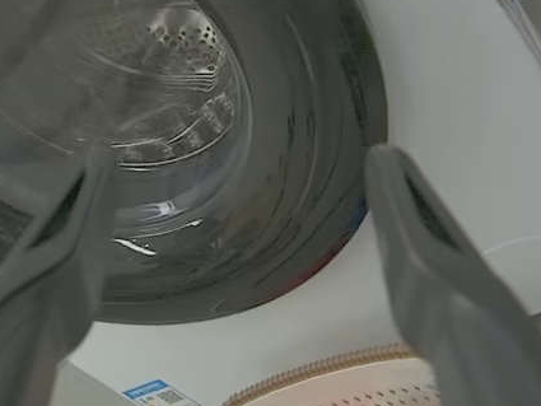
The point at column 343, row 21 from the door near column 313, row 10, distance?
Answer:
1.9 centimetres
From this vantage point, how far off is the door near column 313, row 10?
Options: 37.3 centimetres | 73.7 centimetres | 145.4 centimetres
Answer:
37.3 centimetres
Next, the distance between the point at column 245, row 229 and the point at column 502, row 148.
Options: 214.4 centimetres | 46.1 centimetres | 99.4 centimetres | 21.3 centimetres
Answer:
21.3 centimetres
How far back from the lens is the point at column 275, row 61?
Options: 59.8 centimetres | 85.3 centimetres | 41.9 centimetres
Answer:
41.9 centimetres
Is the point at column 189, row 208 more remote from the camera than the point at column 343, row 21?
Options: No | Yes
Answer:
Yes
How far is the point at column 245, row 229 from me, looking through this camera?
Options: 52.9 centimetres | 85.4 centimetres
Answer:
52.9 centimetres
